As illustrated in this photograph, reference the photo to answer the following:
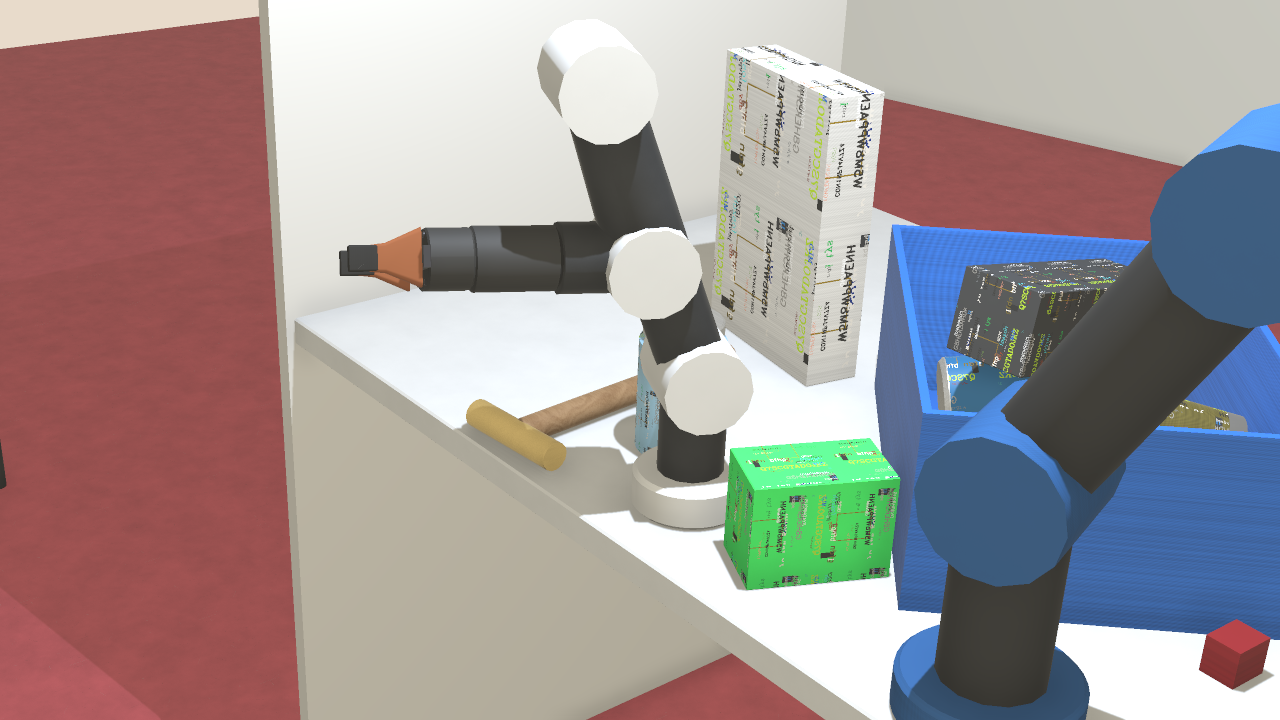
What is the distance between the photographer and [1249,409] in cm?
137.7

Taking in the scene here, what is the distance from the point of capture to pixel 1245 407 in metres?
1.389

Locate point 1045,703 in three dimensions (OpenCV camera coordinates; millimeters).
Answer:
(273, 231, 1107)

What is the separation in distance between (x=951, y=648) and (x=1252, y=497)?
27.2cm

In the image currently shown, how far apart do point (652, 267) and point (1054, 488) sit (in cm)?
38.8

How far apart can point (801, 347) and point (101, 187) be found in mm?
2954

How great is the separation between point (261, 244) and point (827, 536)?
2761mm

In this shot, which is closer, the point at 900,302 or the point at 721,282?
the point at 900,302

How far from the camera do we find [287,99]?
1626 millimetres

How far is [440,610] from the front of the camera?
2004 mm

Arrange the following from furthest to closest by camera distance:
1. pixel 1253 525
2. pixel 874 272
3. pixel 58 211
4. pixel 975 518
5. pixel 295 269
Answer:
1. pixel 58 211
2. pixel 874 272
3. pixel 295 269
4. pixel 1253 525
5. pixel 975 518

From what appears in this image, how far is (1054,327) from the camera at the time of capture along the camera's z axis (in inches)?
51.36

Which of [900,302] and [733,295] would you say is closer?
[900,302]

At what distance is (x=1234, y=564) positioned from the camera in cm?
122.6

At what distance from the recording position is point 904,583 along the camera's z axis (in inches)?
49.45

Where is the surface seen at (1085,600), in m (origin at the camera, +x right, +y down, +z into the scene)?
(0.338, 0.183, 1.249)

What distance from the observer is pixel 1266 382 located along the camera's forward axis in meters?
1.338
